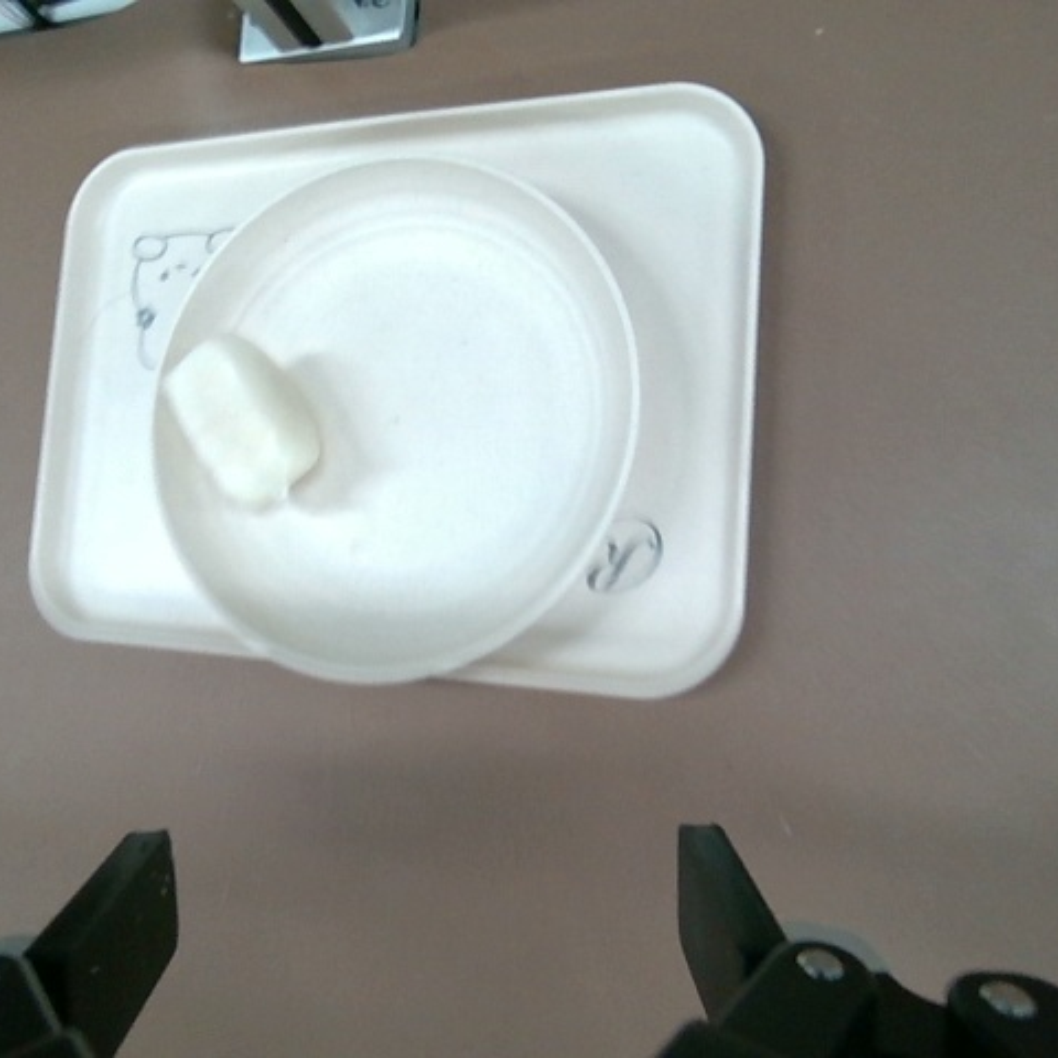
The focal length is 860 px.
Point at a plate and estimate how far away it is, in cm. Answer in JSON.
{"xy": [437, 422], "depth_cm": 32.7}
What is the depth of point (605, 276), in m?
0.289
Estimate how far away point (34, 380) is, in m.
0.399
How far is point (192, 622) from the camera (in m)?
0.355
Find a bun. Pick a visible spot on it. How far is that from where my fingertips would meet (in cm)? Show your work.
Where the fingertips would meet: pixel (427, 843), depth ≈ 16.4 cm
Bun: pixel (241, 426), depth ≈ 30.5 cm
Ahead = object depth - fingertip depth = 30.5 - 16.4 = 14.1 cm
Right of the fingertips ≈ -7.6 cm
Down from the fingertips ≈ -9.8 cm
Straight-line distance = √(ahead² + right² + down²) = √(14.1² + (-7.6)² + (-9.8)²) = 18.8 cm
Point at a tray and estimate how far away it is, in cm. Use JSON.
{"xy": [699, 331], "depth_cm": 30.0}
